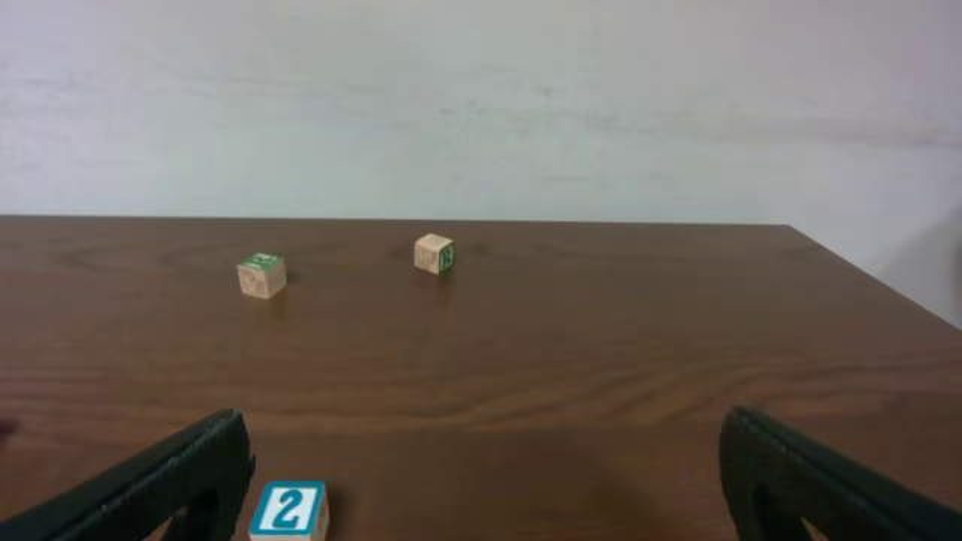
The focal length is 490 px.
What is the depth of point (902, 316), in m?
0.492
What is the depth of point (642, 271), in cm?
54.3
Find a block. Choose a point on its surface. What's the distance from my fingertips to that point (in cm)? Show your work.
Where the fingertips would meet: pixel (475, 447), depth: about 9.5 cm
Block: pixel (262, 271), depth: about 43.2 cm
Ahead = object depth - fingertip depth = 43.2 - 9.5 = 33.7 cm
Right of the fingertips: about -19.0 cm
Down from the fingertips: about -3.2 cm
Distance = sqrt(ahead^2 + right^2 + down^2) = sqrt(33.7^2 + (-19.0)^2 + (-3.2)^2) = 38.8 cm
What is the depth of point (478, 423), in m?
0.333
